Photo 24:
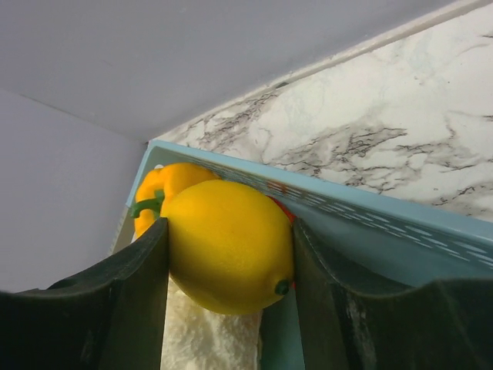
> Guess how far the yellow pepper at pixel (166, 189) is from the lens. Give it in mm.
229
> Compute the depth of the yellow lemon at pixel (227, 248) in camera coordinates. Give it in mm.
119
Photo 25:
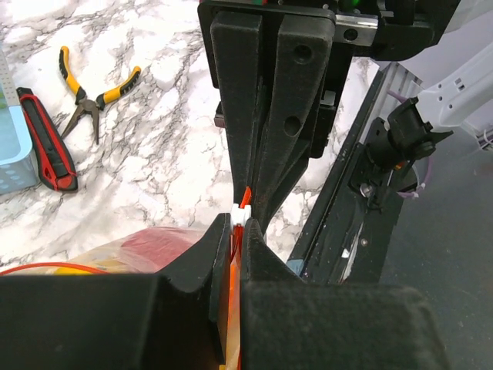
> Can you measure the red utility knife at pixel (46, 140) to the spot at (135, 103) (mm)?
133
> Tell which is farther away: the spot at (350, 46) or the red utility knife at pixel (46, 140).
red utility knife at pixel (46, 140)
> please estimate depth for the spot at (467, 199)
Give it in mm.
637
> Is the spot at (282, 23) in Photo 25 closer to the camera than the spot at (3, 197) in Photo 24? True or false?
True
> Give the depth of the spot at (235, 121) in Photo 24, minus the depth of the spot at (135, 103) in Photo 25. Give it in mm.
-122
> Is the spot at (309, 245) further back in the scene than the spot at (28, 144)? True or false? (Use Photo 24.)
False
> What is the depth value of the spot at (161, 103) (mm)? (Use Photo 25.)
476
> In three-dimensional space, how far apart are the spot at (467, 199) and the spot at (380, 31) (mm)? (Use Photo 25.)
589
